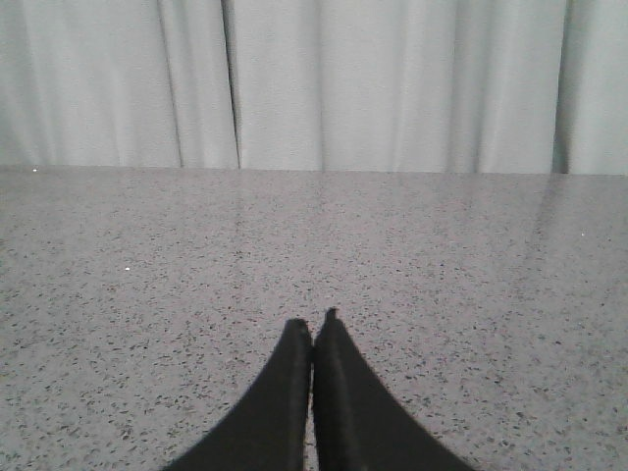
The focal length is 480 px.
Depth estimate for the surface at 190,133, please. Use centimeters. Maybe 59.5 centimeters.
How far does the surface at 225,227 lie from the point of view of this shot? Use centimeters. 43.3 centimeters or so.
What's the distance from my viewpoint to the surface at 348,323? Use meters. It's about 0.295 meters away.
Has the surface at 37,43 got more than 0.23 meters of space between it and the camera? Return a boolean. true
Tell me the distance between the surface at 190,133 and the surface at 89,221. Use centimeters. Approximately 19.3 centimeters.
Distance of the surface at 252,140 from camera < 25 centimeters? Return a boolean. false
